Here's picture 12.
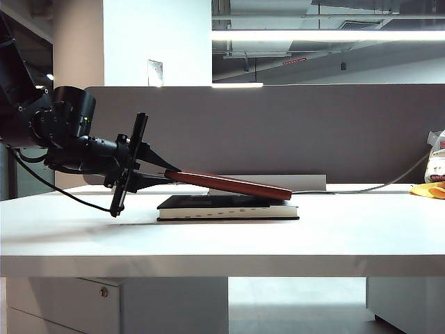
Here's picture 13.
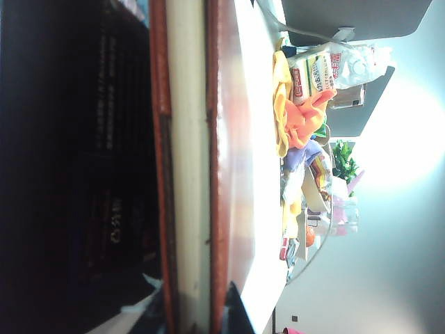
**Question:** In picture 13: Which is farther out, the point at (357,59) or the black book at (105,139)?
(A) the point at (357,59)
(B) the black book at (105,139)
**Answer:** A

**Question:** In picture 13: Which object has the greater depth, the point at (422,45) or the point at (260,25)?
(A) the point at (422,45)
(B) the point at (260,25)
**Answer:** A

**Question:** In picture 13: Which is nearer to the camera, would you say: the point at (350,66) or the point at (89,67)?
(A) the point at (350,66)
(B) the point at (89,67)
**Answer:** B

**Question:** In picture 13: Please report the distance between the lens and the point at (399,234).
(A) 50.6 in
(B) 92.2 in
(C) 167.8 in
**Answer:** C

